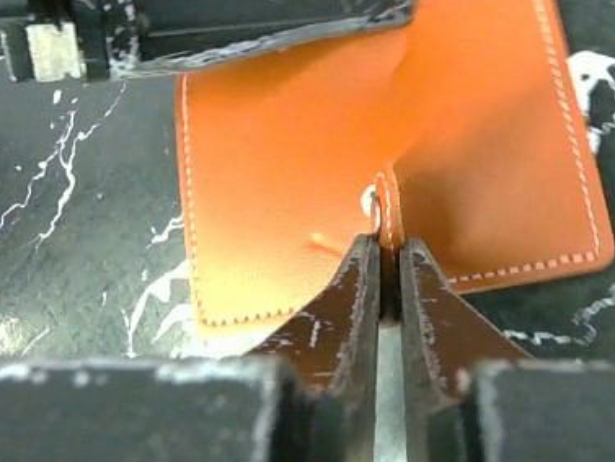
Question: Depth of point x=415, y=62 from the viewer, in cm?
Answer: Approximately 16.1cm.

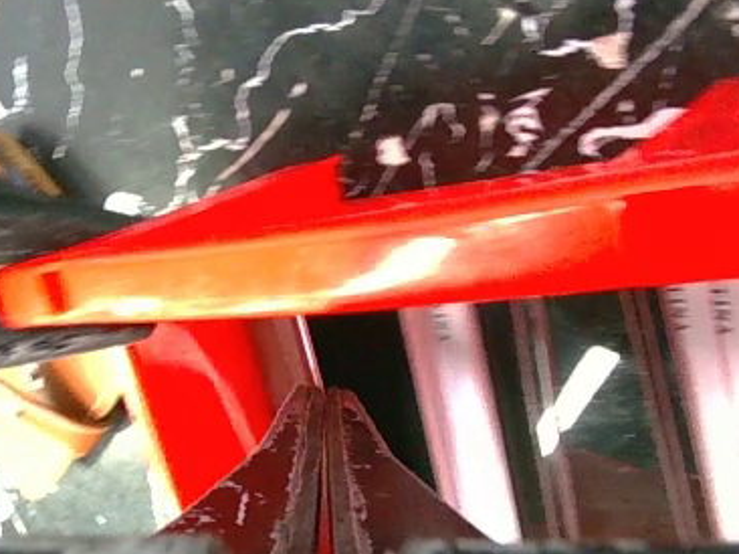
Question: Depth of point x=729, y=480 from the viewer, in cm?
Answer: Approximately 14.0cm.

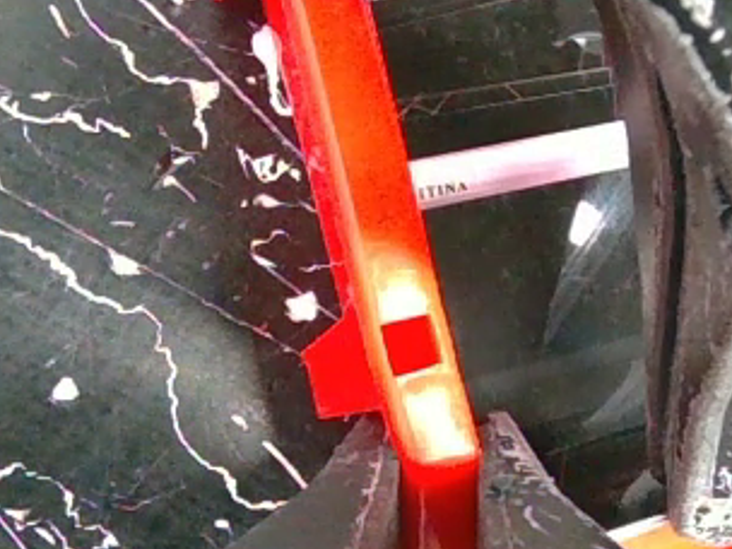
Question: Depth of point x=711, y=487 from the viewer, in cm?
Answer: Approximately 12.2cm.

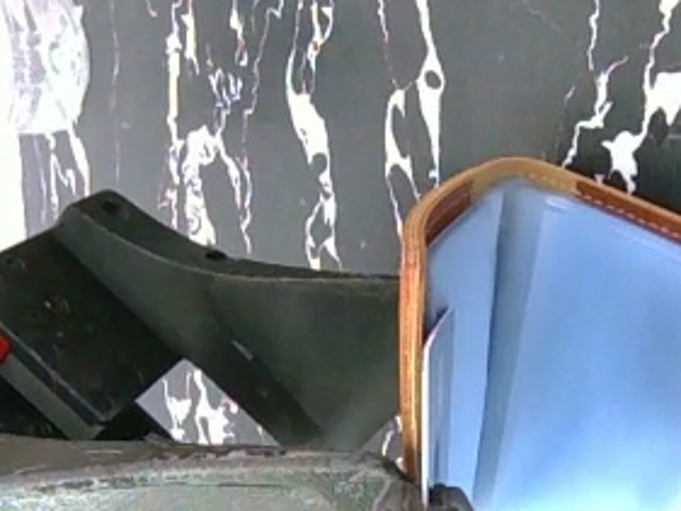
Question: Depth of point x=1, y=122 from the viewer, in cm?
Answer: Approximately 46.3cm.

